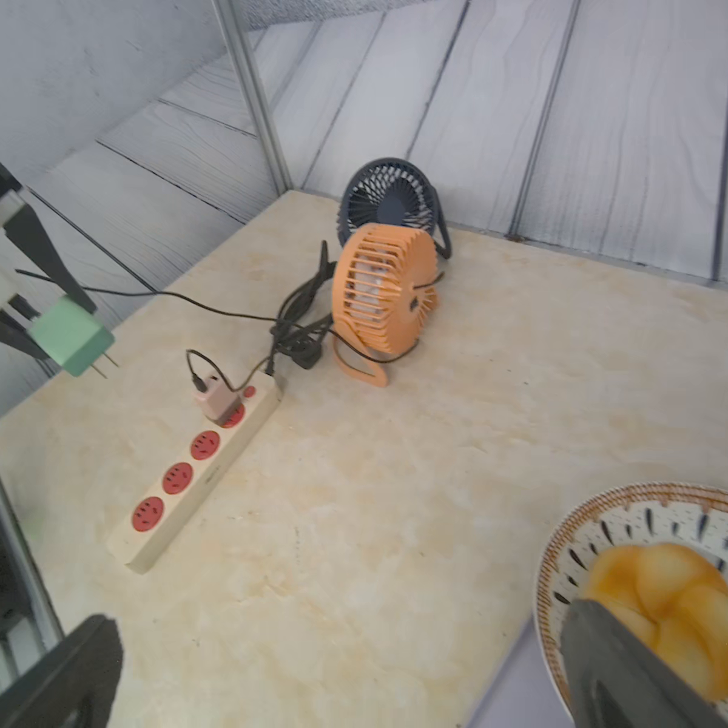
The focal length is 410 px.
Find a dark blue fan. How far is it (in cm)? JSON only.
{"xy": [392, 195], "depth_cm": 51.9}
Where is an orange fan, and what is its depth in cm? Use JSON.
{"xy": [387, 264], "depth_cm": 40.6}
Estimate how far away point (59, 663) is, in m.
0.077
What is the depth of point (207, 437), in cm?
46.9
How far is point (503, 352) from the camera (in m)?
0.458
